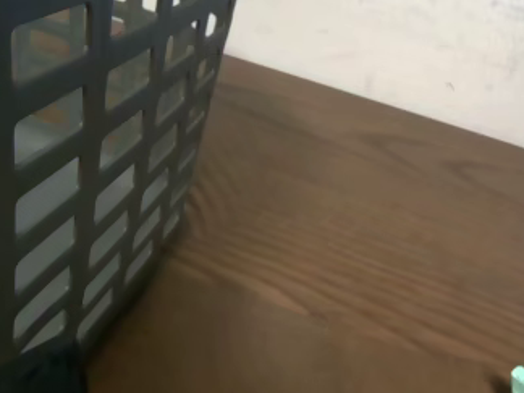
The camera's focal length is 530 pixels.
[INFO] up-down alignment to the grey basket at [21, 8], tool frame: 5.7 cm up.
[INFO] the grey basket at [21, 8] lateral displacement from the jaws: 6.5 cm left.
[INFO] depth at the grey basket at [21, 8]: 11.0 cm.
